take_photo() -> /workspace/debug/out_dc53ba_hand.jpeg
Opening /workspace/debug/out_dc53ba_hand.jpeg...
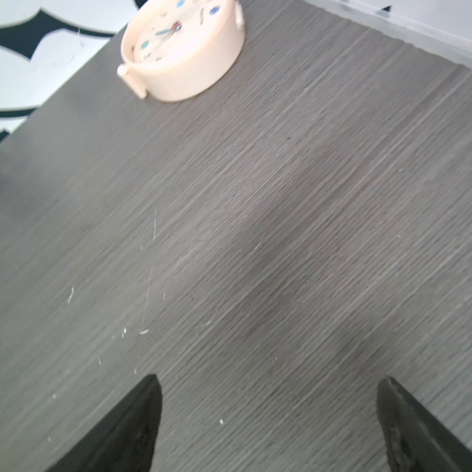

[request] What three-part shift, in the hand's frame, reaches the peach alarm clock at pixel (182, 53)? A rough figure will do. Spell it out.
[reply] left by seventy-seven millimetres, up by one hundred seventeen millimetres, forward by two hundred fourteen millimetres
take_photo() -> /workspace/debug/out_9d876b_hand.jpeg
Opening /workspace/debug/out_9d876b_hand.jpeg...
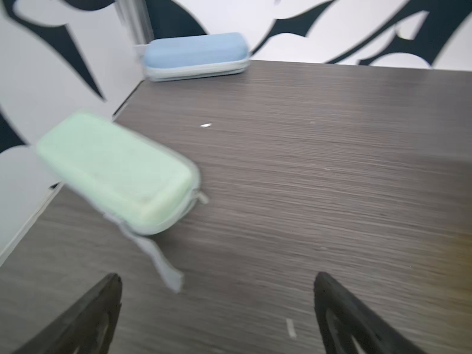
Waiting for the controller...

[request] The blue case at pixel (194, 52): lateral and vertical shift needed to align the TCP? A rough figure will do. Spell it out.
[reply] left by twenty-four millimetres, up by one hundred six millimetres
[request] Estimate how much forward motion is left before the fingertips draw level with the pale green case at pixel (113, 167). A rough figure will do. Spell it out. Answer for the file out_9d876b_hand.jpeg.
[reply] one hundred millimetres
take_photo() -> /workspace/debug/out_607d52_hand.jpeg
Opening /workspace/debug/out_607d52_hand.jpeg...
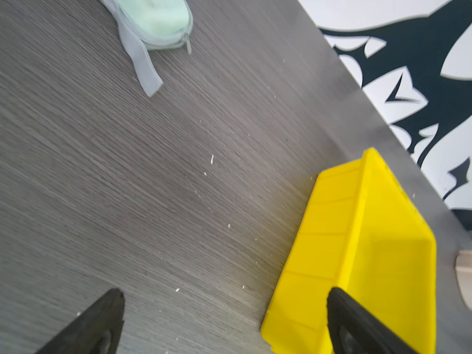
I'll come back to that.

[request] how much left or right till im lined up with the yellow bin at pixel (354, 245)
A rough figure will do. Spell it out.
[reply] right by one hundred twenty-five millimetres
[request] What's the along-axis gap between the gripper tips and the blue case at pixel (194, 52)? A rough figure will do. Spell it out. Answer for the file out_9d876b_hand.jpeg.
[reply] three hundred five millimetres
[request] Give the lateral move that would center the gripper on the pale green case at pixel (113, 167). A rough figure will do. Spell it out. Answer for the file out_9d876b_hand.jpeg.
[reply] left by eighty-five millimetres
